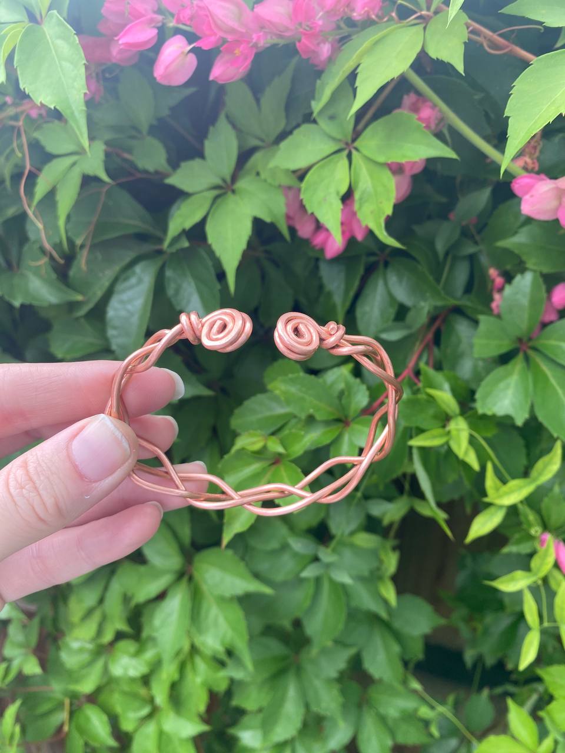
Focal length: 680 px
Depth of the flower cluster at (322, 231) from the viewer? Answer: I'd say 36.7 centimeters.
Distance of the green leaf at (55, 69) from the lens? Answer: Close to 28.0 centimeters.
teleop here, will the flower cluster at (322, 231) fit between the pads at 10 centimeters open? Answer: Yes
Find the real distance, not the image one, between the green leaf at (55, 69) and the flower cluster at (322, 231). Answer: About 15.2 centimeters apart.
